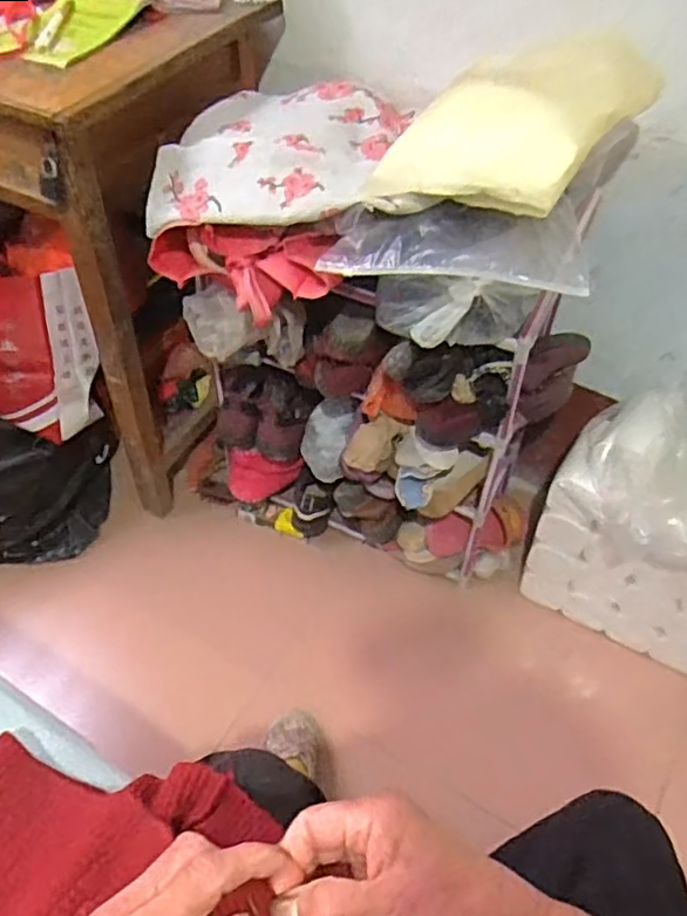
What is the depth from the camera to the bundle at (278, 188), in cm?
90.6
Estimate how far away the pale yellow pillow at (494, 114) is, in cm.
78.5
